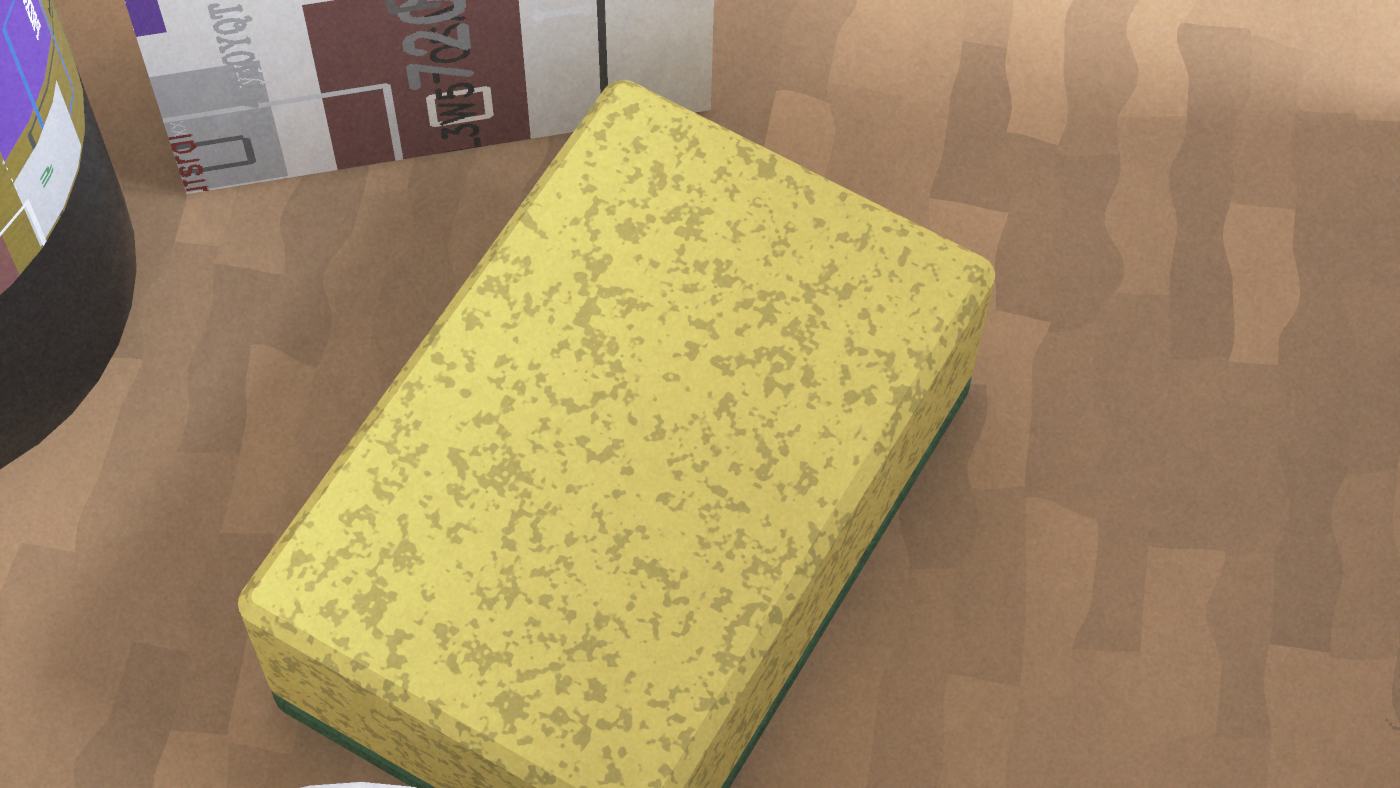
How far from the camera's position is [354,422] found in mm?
386

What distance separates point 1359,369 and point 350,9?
16.1 cm

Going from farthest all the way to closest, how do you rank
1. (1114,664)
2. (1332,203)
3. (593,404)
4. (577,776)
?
(1332,203) → (1114,664) → (593,404) → (577,776)

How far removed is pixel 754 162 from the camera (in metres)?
0.36

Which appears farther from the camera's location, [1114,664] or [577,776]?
[1114,664]

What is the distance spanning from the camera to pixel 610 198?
36.0cm

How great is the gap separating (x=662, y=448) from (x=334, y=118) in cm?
8.6

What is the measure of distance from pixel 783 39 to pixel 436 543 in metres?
0.12

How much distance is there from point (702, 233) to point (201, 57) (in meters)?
0.08

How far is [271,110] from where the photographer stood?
0.39 metres

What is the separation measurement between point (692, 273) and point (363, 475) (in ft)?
0.17

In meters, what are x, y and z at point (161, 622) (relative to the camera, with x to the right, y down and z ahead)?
(-0.078, 0.033, 0.372)

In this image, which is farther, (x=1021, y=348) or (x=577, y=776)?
(x=1021, y=348)

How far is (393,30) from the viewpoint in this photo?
0.38m

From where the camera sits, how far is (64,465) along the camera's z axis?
1.255 ft

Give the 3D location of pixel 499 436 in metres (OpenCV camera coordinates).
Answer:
(-0.027, 0.006, 0.344)

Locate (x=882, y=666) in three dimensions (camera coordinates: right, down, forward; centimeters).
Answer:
(2.6, 3.9, 37.0)

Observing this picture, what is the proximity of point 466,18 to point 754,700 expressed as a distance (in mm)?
110

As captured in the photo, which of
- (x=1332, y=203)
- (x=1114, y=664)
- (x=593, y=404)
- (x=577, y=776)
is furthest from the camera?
(x=1332, y=203)

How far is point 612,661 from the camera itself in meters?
0.33

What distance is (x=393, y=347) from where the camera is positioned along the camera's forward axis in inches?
15.44

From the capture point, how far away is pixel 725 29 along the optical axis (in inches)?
16.51
